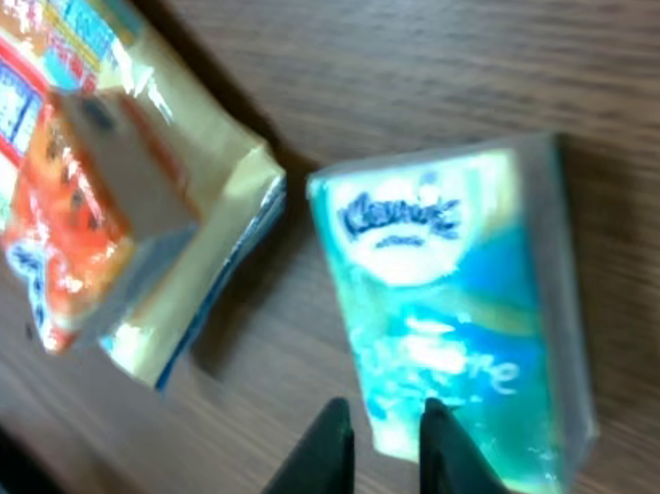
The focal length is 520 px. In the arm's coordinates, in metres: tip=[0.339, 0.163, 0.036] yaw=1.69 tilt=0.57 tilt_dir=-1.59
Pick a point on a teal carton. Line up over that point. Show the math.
Teal carton: pixel (443, 229)
Going straight down, the gripper lands at: (441, 362)
Offset right in the image ≈ -0.001 m
Offset up in the image ≈ 0.030 m
Image right, in the arm's axes = (cos(yaw), sin(yaw)) = (cos(1.69), sin(1.69)) = (-0.119, 0.993)
Image up, in the arm's axes = (-sin(yaw), cos(yaw)) = (-0.993, -0.119)
Move = offset right × image right + offset up × image up = -0.001 × (-0.119, 0.993) + 0.030 × (-0.993, -0.119) = (-0.030, -0.005) m
New position = tip + move = (0.339, 0.163) + (-0.030, -0.005) = (0.309, 0.158) m
Distance to move = √((-0.030)² + (-0.005)²) = 0.030 m
Lined up already (within 0.02 m)? 0.030 ≥ 0.02, so no
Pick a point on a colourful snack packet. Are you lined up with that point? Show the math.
Colourful snack packet: pixel (10, 28)
Going straight down, the gripper lands at: (441, 362)
Offset right in the image ≈ -0.175 m
Offset up in the image ≈ 0.068 m
Image right, in the arm's axes = (cos(yaw), sin(yaw)) = (cos(1.69), sin(1.69)) = (-0.119, 0.993)
Image up, in the arm's axes = (-sin(yaw), cos(yaw)) = (-0.993, -0.119)
Move = offset right × image right + offset up × image up = -0.175 × (-0.119, 0.993) + 0.068 × (-0.993, -0.119) = (-0.047, -0.182) m
New position = tip + move = (0.339, 0.163) + (-0.047, -0.182) = (0.292, -0.019) m
Distance to move = √((-0.047)² + (-0.182)²) = 0.188 m
Lined up (within 0.02 m)? 0.188 ≥ 0.02, so no
